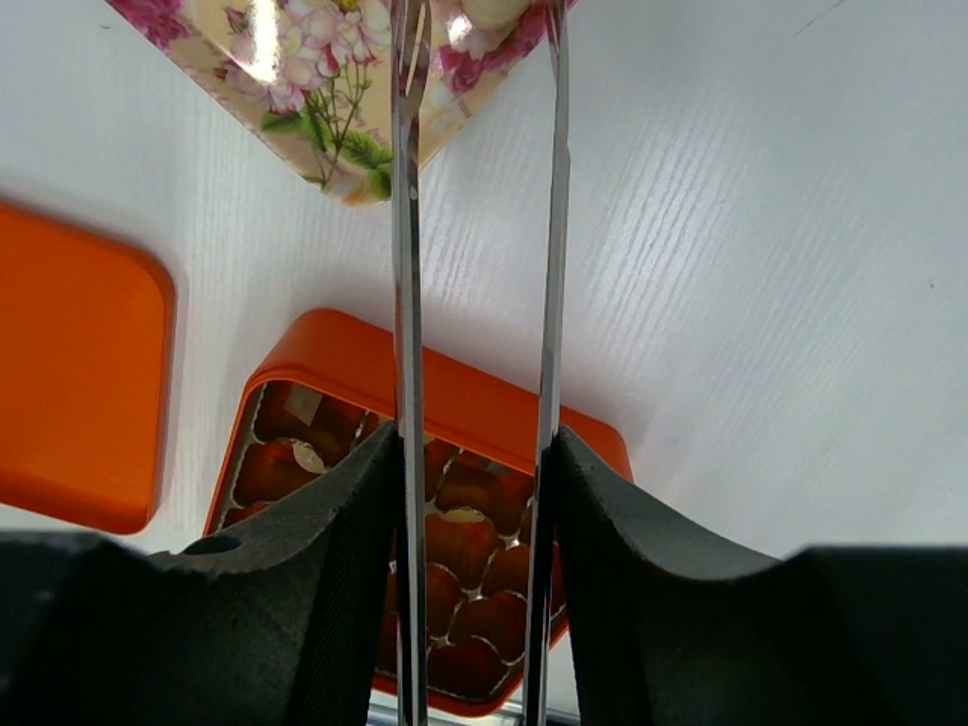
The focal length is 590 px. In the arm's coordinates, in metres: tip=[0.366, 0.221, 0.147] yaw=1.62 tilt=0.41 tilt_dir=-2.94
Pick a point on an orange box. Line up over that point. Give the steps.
Orange box: at (341, 389)
Spot straight below the gripper: (500, 272)
Gap right in the image ≈ -0.060 m
Gap up in the image ≈ -0.032 m
Image right, in the arm's axes = (cos(yaw), sin(yaw)) = (cos(1.62), sin(1.62)) = (-0.049, 0.999)
Image up, in the arm's axes = (-sin(yaw), cos(yaw)) = (-0.999, -0.049)
Move = gap right × image right + gap up × image up = -0.060 × (-0.049, 0.999) + (-0.032) × (-0.999, -0.049) = (0.035, -0.058) m
Target = tip + move = (0.366, 0.221) + (0.035, -0.058) = (0.401, 0.163) m
Distance to move = √(0.035² + (-0.058)²) = 0.068 m
Lined up before moving (within 0.02 m)? 0.068 ≥ 0.02, so no
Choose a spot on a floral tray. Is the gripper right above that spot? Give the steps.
Floral tray: at (297, 67)
Spot straight below the gripper: (500, 272)
Gap right in the image ≈ -0.078 m
Gap up in the image ≈ 0.082 m
Image right, in the arm's axes = (cos(yaw), sin(yaw)) = (cos(1.62), sin(1.62)) = (-0.049, 0.999)
Image up, in the arm's axes = (-sin(yaw), cos(yaw)) = (-0.999, -0.049)
Move = gap right × image right + gap up × image up = -0.078 × (-0.049, 0.999) + 0.082 × (-0.999, -0.049) = (-0.078, -0.082) m
Target = tip + move = (0.366, 0.221) + (-0.078, -0.082) = (0.288, 0.139) m
Distance to move = √((-0.078)² + (-0.082)²) = 0.113 m
Lined up (within 0.02 m)? 0.113 ≥ 0.02, so no
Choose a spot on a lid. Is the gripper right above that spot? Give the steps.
Lid: at (85, 301)
Spot straight below the gripper: (500, 272)
Gap right in the image ≈ -0.199 m
Gap up in the image ≈ -0.019 m
Image right, in the arm's axes = (cos(yaw), sin(yaw)) = (cos(1.62), sin(1.62)) = (-0.049, 0.999)
Image up, in the arm's axes = (-sin(yaw), cos(yaw)) = (-0.999, -0.049)
Move = gap right × image right + gap up × image up = -0.199 × (-0.049, 0.999) + (-0.019) × (-0.999, -0.049) = (0.029, -0.198) m
Target = tip + move = (0.366, 0.221) + (0.029, -0.198) = (0.395, 0.023) m
Distance to move = √(0.029² + (-0.198)²) = 0.200 m
Lined up (within 0.02 m)? 0.200 ≥ 0.02, so no
